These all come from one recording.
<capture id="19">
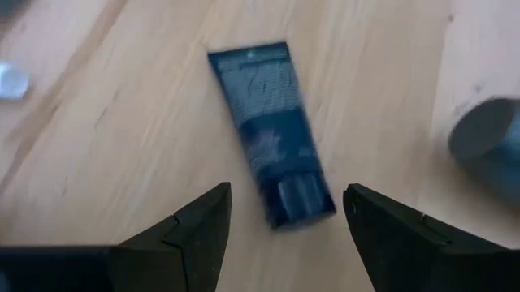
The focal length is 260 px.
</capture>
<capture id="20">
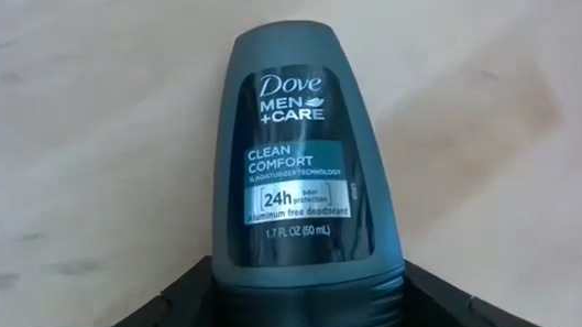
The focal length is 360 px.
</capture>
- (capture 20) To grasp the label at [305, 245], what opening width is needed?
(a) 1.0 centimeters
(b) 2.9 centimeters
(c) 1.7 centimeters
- b
